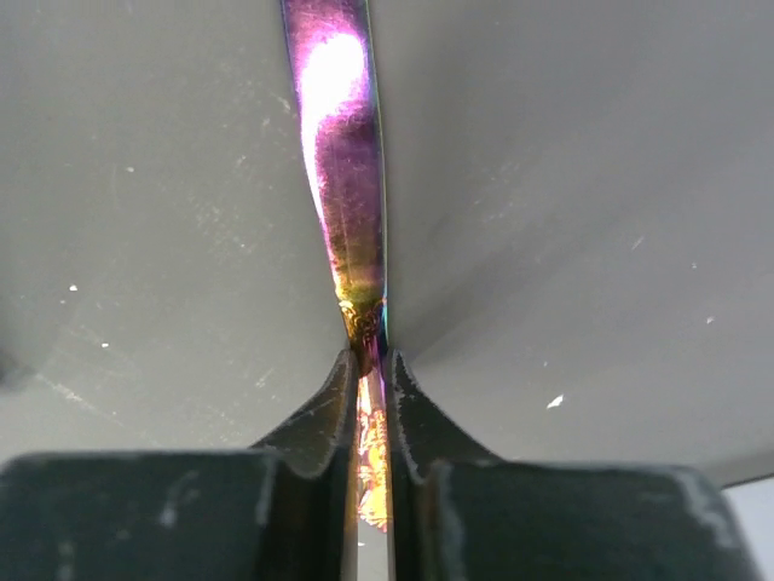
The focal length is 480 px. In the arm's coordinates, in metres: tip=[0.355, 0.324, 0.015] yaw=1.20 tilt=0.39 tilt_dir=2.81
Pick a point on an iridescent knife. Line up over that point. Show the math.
Iridescent knife: at (327, 30)
Where the gripper would land: (375, 357)
Gap right in the picture ~ -0.010 m
Gap up in the picture ~ 0.090 m
Picture right, in the arm's axes = (cos(yaw), sin(yaw)) = (cos(1.20), sin(1.20)) = (0.362, 0.932)
Picture up, in the arm's axes = (-sin(yaw), cos(yaw)) = (-0.932, 0.362)
Move = gap right * picture right + gap up * picture up = -0.010 * (0.362, 0.932) + 0.090 * (-0.932, 0.362) = (-0.087, 0.023) m
Goal = tip + move = (0.355, 0.324) + (-0.087, 0.023) = (0.268, 0.347) m
Length of the move = sqrt((-0.087)**2 + 0.023**2) = 0.090 m
Lined up already (within 0.02 m)? 0.090 >= 0.02, so no
